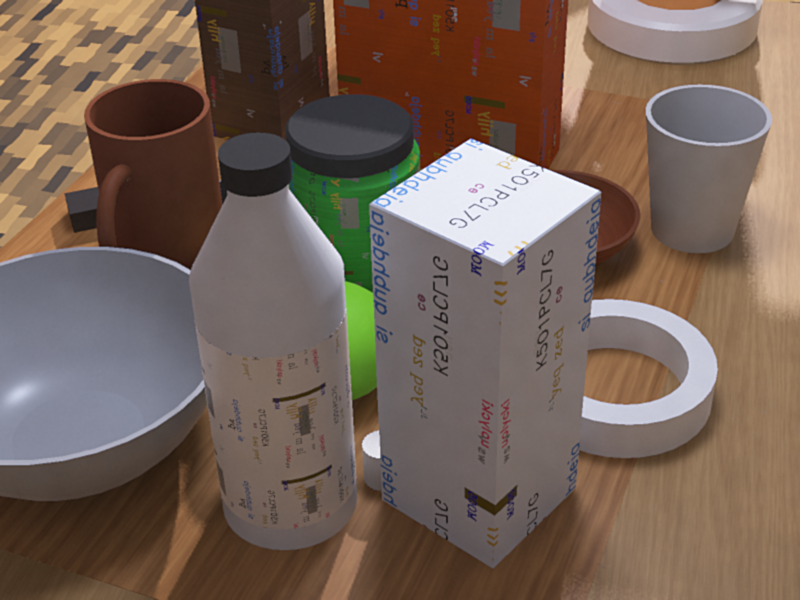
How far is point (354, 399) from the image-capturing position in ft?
2.321

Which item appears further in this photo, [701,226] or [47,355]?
[701,226]

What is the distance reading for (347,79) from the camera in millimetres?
893

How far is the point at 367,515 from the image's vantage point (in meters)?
0.652

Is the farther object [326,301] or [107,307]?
[107,307]

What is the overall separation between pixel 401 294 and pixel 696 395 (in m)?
0.202

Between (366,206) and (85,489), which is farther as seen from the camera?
(366,206)

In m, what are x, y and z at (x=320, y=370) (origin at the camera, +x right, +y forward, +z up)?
(-0.035, 0.576, -0.031)

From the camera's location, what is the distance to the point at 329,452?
0.608m

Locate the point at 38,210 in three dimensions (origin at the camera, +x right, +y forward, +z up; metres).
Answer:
(-0.582, 2.082, 0.144)

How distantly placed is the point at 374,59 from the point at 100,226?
0.244 metres

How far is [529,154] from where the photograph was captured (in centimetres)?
87.3

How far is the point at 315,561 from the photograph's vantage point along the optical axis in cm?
62.8

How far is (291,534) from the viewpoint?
2.061 ft

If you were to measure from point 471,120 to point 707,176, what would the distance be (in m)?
0.173

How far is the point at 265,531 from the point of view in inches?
24.73

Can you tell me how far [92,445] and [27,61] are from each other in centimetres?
197.1
